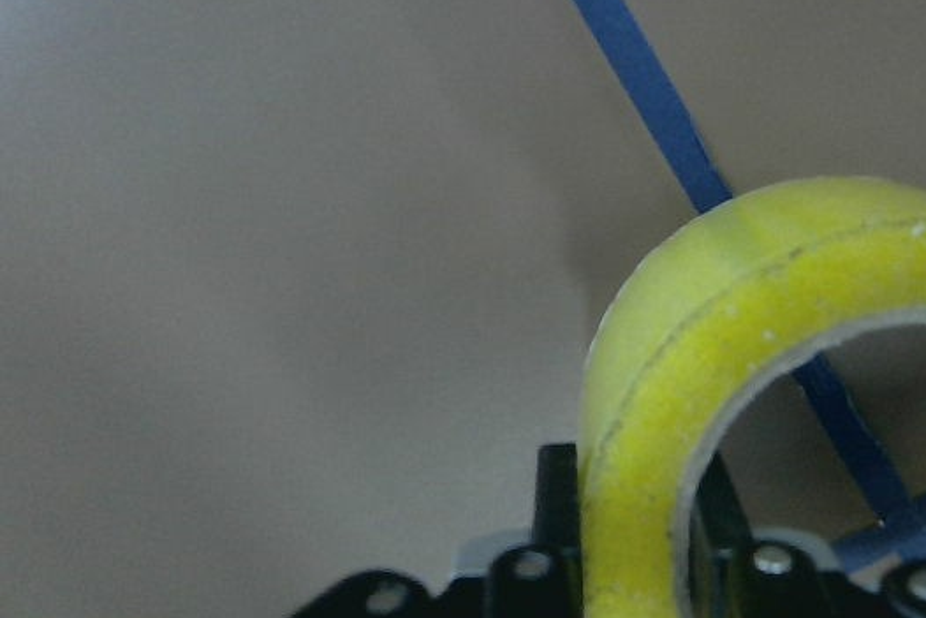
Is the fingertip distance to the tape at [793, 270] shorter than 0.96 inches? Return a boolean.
False
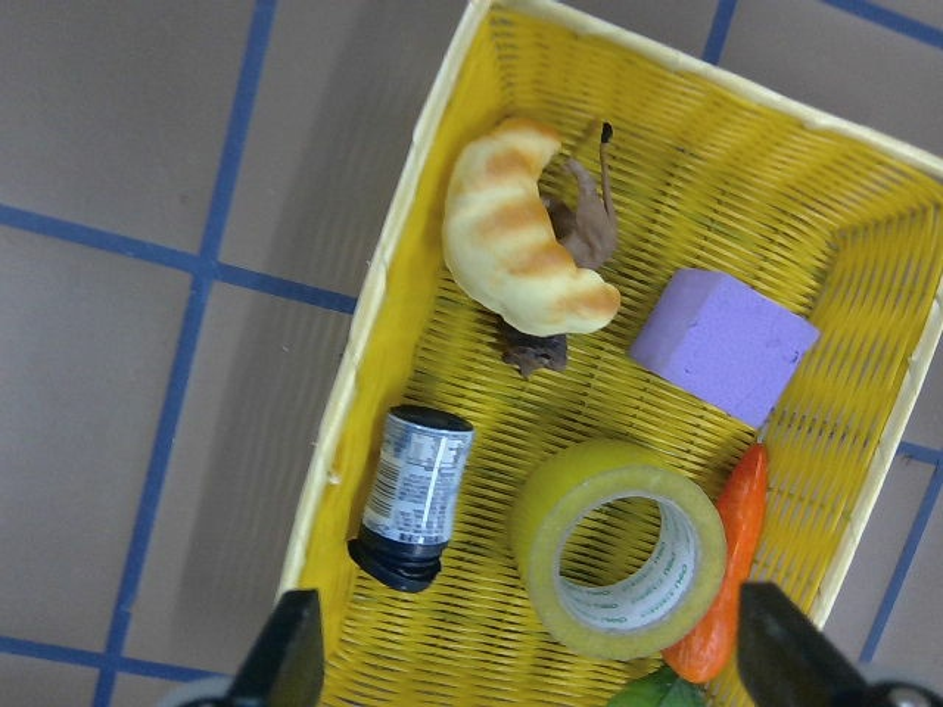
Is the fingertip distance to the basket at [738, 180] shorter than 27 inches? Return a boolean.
True
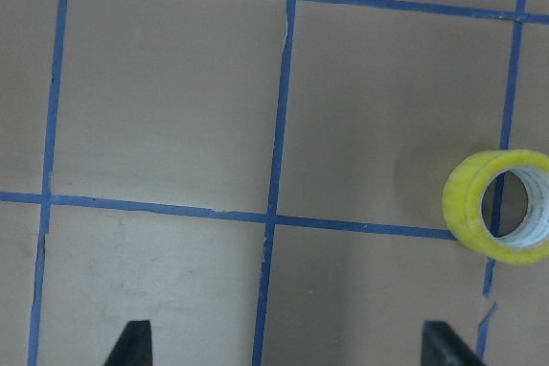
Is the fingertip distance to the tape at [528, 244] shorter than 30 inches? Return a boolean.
True
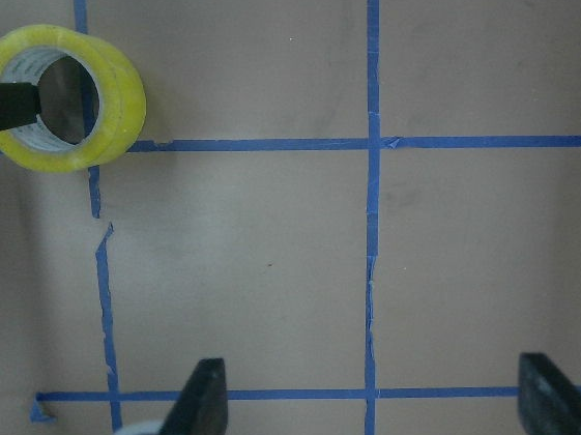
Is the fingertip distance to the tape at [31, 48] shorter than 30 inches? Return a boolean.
True
